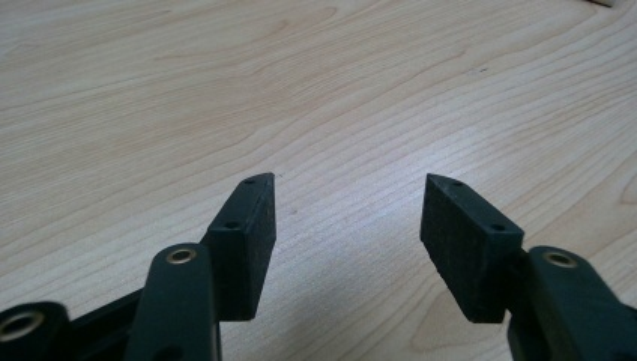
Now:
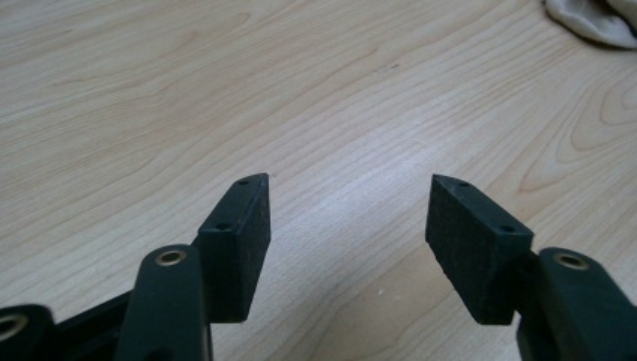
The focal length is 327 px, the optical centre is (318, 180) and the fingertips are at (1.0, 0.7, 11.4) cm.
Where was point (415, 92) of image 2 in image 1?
[505, 96]
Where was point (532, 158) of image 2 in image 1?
[632, 171]
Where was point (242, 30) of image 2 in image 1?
[330, 23]
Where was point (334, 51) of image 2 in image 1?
[422, 50]
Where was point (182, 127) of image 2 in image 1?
[278, 107]
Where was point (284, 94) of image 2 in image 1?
[375, 86]
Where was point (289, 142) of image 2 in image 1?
[382, 131]
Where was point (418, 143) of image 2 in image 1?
[511, 146]
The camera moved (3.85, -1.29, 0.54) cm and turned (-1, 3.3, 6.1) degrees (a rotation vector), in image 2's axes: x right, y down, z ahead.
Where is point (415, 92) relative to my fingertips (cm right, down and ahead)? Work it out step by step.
Same point in image 1: (505, 96)
Lens distortion: small
Corrected for the turn = (505, 96) rotated by (1, -3.3, -6.1) degrees = (472, 75)
Shift in x = 472 - 415 = 57 px
Pixels from centre = 472 - 318 = 154 px
Depth = (focal length * move right - pixels from centre * move ahead) / shift = (327 * 3.85 - 154 * 0.54) / 57 = (1258.95 - 83.16) / 57 = 1175.79 / 57 = 20.6 cm
Right of the camera = (x - centre x) * depth / focal length = (415 - 318) * 20.6 / 327 = 6.1 cm
Down from the camera = (y - centre y) * depth / focal length = (92 - 180) * 20.6 / 327 = -5.5 cm
Offset = (right, down, depth) - fingertips = (6.1, -5.5, 20.6) - (1.0, 0.7, 11.4) = (5.1, -6.2, 9.2) cm
If I closed now, would that point be between the fingertips? no
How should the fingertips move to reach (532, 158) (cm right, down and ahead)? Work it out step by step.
Same point in image 1: (632, 171)
Lens distortion: small
Corrected for the turn = (632, 171) rotated by (1, -3.3, -6.1) degrees = (595, 135)
Shift in x = 595 - 532 = 63 px
Pixels from centre = 595 - 318 = 277 px
Depth = (focal length * move right - pixels from centre * move ahead) / shift = (327 * 3.85 - 277 * 0.54) / 63 = (1258.95 - 149.58) / 63 = 1109.37 / 63 = 17.6 cm
Right of the camera = (x - centre x) * depth / focal length = (532 - 318) * 17.6 / 327 = 11.5 cm
Down from the camera = (y - centre y) * depth / focal length = (158 - 180) * 17.6 / 327 = -1.2 cm
Offset = (right, down, depth) - fingertips = (11.5, -1.2, 17.6) - (1.0, 0.7, 11.4) = (10.5, -1.9, 6.2) cm
If I closed now, would that point be between the fingertips? no
